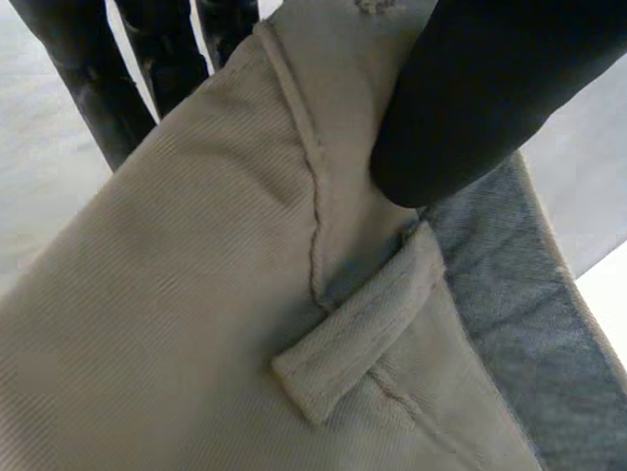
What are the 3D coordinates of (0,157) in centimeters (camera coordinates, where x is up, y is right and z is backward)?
(9.0, -35.9, -54.4)

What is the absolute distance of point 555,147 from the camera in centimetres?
81.6

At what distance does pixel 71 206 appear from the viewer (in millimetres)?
563

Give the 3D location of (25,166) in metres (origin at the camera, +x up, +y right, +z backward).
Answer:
(0.080, -0.334, -0.551)

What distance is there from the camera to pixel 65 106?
22.61 inches

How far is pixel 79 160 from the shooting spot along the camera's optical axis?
57.2cm

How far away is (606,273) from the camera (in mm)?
752

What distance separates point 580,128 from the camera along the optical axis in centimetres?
84.0

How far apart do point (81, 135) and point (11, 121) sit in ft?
0.252

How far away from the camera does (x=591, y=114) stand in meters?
0.853

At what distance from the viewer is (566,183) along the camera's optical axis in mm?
813

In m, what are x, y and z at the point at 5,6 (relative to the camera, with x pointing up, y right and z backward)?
(0.276, -0.371, -0.563)

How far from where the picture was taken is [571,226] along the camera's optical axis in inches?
31.65
